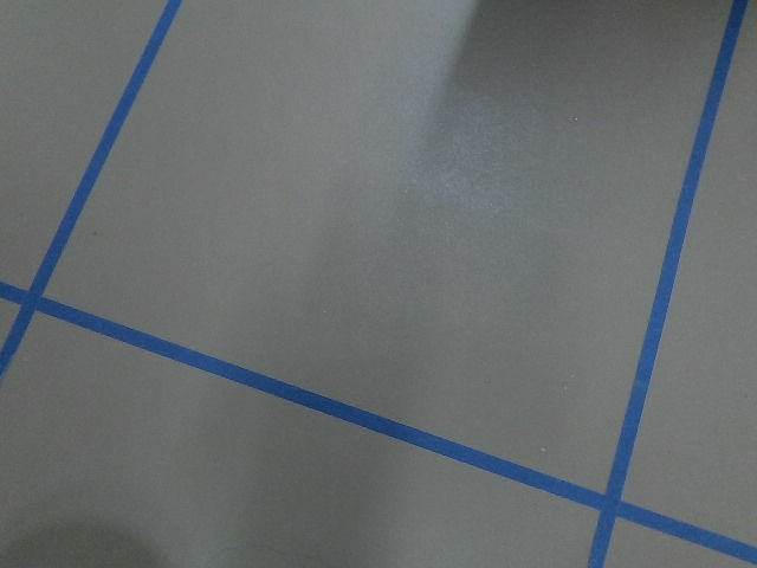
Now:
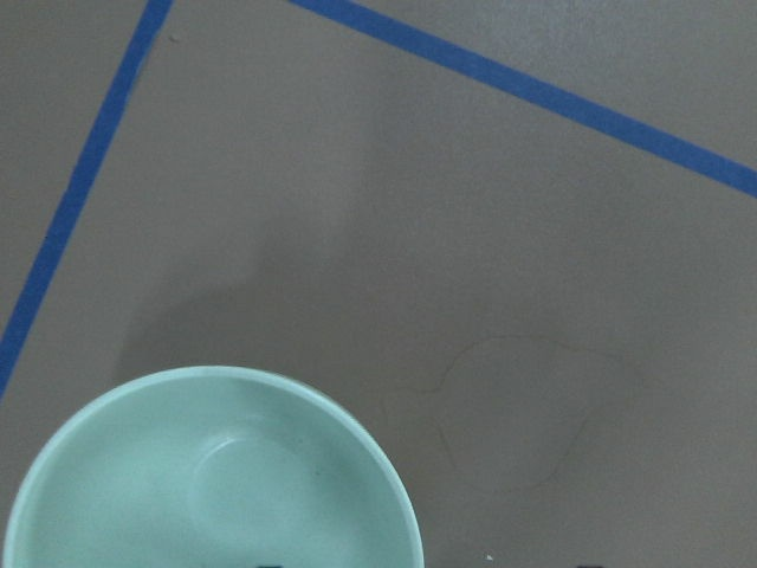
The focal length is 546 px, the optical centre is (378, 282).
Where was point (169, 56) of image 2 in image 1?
[21, 372]
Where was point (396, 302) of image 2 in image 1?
[165, 528]
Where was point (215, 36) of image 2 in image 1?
[51, 358]
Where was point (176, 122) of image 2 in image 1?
[23, 415]
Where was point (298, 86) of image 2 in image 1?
[102, 387]
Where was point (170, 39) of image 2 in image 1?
[22, 362]
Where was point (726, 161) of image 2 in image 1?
[375, 416]
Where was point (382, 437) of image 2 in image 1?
out of view
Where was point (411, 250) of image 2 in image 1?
[174, 491]
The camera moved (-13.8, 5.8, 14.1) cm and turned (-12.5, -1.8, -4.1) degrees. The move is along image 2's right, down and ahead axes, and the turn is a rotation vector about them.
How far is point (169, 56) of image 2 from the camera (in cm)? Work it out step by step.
In image 1: (21, 372)
Lens distortion: small
With the camera's turn undone = (21, 372) rotated by (12.5, 1.8, 4.1) degrees = (46, 227)
Parallax in y = 227 - 56 = 171 px
Pixels from centre = 227 - 282 = -55 px
Depth = (focal length * move down - pixels from centre * move ahead) / parallax = (546 * 5.8 - (-55) * 14.1) / 171 = (3166.8 - (-775.5)) / 171 = 3942.3 / 171 = 23.1 cm
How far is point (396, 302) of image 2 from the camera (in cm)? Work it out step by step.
In image 1: (165, 528)
Lens distortion: small
With the camera's turn undone = (165, 528) rotated by (12.5, 1.8, 4.1) degrees = (186, 380)
Parallax in x = 186 - 396 = -210 px
Pixels from centre = 186 - 378 = -192 px
Depth = (focal length * move right - pixels from centre * move ahead) / parallax = (546 * (-13.8) - (-192) * 14.1) / (-210) = (-7534.8 - (-2707.2)) / (-210) = -4827.6 / (-210) = 23.0 cm
